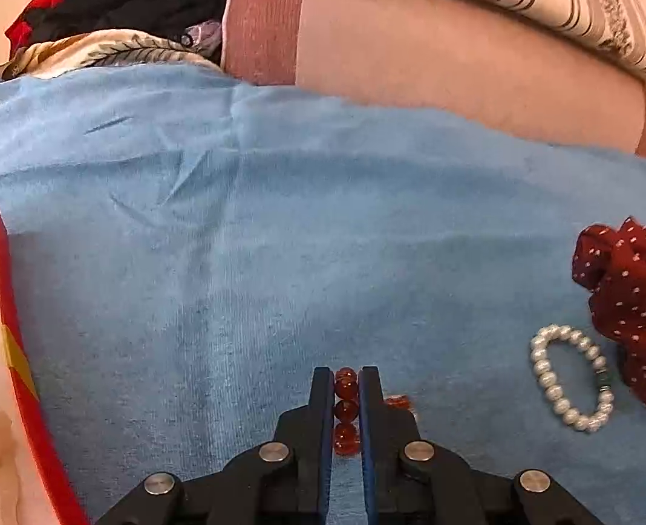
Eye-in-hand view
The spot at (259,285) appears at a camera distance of 19.6 centimeters.
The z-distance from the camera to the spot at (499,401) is 16.7 centimeters.
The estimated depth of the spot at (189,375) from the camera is 15.5 centimeters.
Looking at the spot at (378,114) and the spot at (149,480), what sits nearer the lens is the spot at (149,480).
